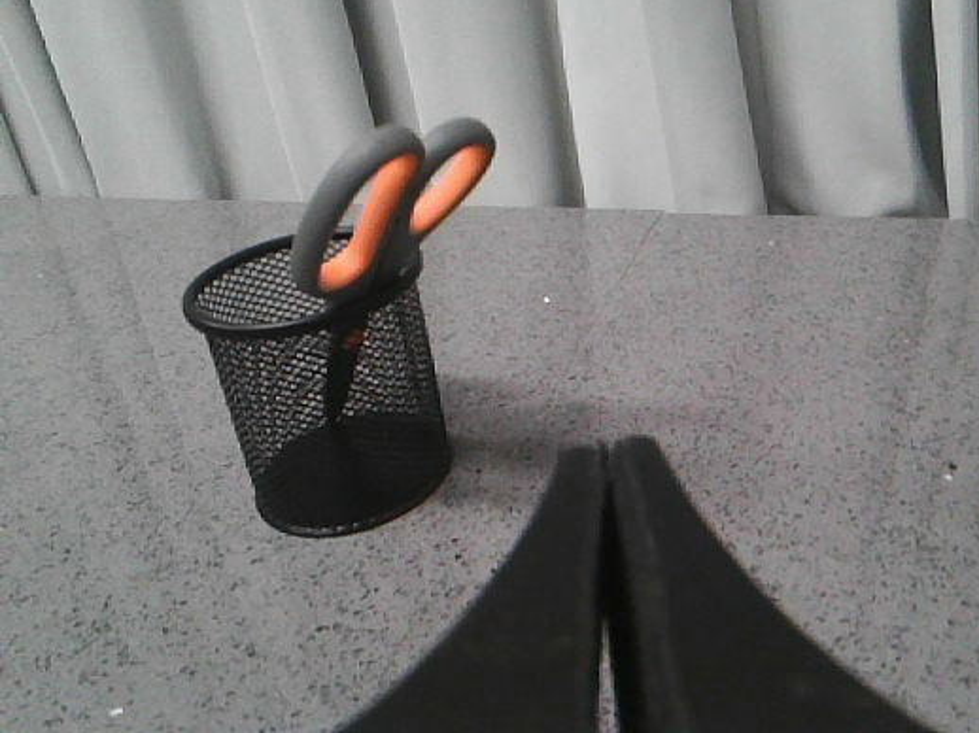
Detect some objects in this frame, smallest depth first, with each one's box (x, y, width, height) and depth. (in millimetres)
- gray and orange scissors: [291, 119, 204, 306]; 302 mm
- black mesh pen holder: [183, 236, 269, 301]; 346 mm

